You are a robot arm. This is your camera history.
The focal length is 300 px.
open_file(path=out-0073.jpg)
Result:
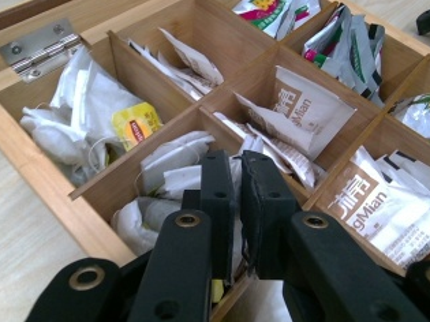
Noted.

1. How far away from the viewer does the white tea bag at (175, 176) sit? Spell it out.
one hundred thirty-one millimetres
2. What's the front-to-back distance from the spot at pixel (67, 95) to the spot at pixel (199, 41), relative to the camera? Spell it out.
seventy-four millimetres
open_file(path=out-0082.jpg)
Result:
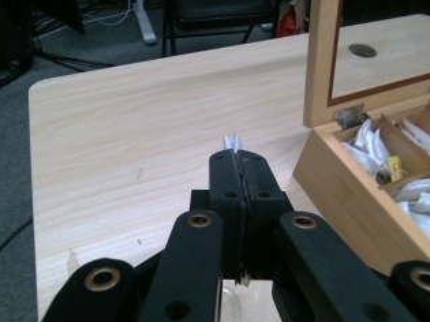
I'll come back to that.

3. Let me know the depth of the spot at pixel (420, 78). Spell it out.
three hundred twenty-six millimetres
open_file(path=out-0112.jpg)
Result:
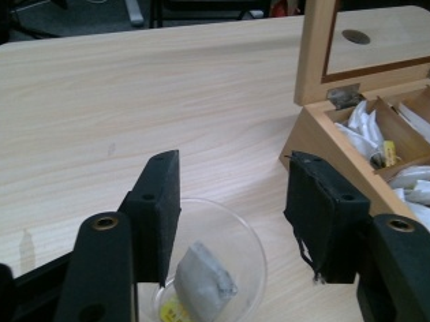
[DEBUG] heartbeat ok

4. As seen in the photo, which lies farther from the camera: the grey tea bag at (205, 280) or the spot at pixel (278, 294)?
the spot at pixel (278, 294)
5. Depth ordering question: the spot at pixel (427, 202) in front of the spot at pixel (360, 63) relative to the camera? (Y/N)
Y
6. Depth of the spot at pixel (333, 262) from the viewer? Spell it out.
seventy-nine millimetres
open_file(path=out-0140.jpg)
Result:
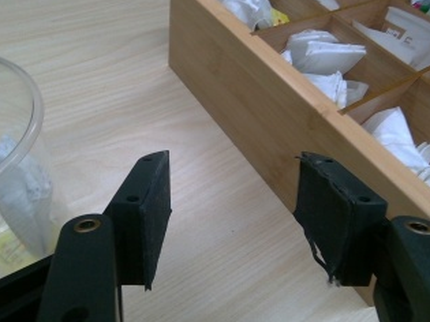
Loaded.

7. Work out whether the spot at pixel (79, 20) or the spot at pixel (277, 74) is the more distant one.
the spot at pixel (79, 20)
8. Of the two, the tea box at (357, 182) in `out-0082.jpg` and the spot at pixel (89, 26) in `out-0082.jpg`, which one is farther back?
the spot at pixel (89, 26) in `out-0082.jpg`
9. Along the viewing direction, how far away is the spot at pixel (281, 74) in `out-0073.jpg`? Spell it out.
one hundred seventy-three millimetres
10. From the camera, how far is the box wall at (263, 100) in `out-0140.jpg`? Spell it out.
one hundred seventy-three millimetres
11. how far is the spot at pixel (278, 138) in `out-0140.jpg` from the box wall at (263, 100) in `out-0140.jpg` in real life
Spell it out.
twenty-four millimetres
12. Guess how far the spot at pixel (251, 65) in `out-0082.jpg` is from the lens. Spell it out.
four hundred ninety-one millimetres
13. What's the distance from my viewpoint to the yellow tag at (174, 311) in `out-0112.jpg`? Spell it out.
two hundred seven millimetres
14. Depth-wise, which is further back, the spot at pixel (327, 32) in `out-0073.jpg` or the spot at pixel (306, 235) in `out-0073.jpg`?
the spot at pixel (327, 32) in `out-0073.jpg`
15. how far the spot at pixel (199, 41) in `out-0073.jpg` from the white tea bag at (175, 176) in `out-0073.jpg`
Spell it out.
one hundred twenty-six millimetres
